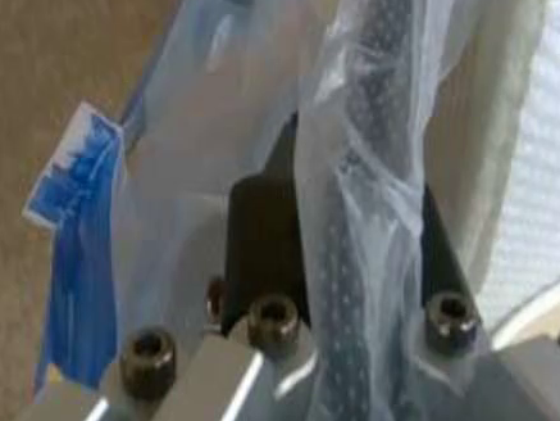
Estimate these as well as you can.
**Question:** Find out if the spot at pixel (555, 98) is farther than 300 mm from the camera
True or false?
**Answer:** False.

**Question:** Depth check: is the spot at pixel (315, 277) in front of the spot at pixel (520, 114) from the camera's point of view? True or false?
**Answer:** True.

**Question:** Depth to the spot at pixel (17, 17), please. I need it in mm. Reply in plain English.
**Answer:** The camera is 551 mm from the spot at pixel (17, 17).

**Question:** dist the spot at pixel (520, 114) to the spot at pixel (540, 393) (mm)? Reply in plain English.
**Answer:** Estimated: 70 mm.

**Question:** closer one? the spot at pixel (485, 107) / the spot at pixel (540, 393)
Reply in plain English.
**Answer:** It's the spot at pixel (540, 393).

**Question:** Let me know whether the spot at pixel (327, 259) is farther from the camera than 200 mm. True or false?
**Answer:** False.

